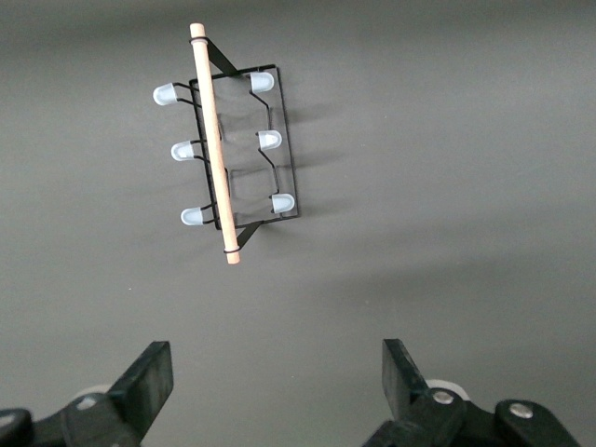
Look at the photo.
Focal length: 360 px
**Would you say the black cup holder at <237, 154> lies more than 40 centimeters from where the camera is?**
Yes.

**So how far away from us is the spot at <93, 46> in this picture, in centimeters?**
53.1 centimeters.

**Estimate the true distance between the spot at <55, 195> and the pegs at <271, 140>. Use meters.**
0.403 meters.

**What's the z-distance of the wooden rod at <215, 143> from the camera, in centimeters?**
35.7 centimeters.

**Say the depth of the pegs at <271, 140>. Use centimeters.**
39.7 centimeters.

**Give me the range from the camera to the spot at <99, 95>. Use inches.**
21.4 inches.

